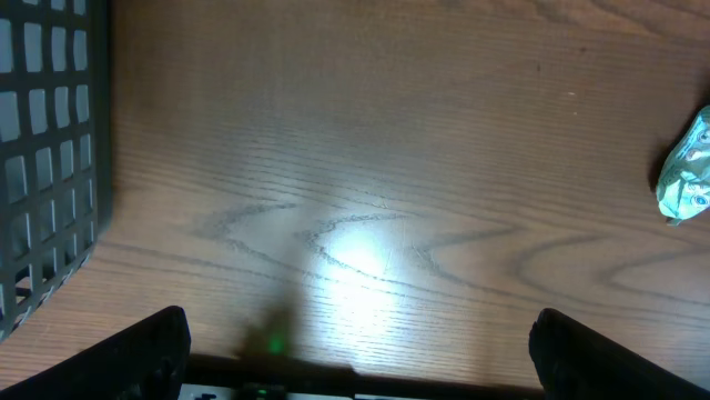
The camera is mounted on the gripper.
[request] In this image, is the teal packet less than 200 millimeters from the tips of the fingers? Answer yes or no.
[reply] No
